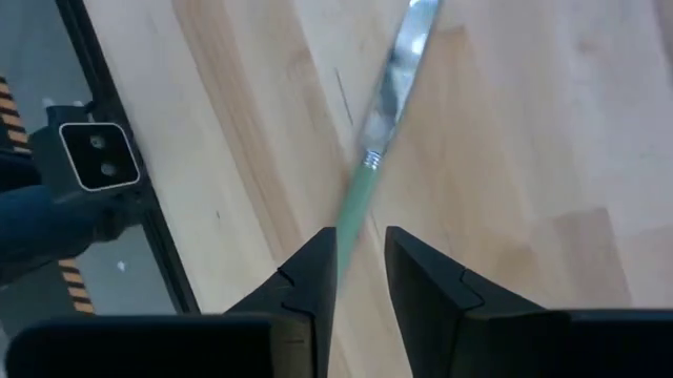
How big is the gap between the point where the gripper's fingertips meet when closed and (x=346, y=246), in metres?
0.11

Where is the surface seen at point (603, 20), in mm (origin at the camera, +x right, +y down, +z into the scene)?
(141, -87, 178)

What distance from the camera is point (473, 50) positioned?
7.58 inches

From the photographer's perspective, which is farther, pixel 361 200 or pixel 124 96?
pixel 124 96

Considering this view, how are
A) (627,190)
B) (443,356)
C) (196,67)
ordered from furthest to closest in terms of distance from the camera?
(196,67) > (627,190) > (443,356)

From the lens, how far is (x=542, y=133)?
19.2 cm

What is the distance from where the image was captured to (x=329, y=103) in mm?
213

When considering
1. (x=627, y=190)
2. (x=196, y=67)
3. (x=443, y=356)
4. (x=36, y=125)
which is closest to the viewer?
(x=443, y=356)

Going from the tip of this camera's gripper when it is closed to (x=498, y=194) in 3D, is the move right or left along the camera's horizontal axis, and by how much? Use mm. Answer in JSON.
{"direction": "right", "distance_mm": 86}

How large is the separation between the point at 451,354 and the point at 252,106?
19.6cm

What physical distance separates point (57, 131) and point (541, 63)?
0.27 meters

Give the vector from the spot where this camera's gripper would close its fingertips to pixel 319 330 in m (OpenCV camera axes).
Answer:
(-0.014, 0.010, -0.041)

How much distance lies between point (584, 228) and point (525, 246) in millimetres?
33

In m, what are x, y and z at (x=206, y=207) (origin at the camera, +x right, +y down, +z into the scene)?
(-0.089, 0.014, 0.240)

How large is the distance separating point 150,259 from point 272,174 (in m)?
0.12

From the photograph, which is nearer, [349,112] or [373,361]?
[349,112]

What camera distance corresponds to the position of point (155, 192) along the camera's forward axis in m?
0.25

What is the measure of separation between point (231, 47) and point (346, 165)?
106mm

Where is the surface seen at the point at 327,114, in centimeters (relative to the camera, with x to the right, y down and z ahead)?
(-0.4, -4.5, 21.4)

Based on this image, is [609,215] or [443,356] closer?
[443,356]

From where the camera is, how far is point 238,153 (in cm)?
23.0

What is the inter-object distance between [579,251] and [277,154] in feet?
0.62

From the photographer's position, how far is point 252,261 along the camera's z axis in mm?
239

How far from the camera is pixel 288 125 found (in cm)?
22.0

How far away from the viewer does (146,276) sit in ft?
0.84

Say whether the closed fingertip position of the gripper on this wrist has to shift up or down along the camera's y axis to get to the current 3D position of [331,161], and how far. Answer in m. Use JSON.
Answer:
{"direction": "up", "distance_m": 0.035}

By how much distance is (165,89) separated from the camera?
0.768ft
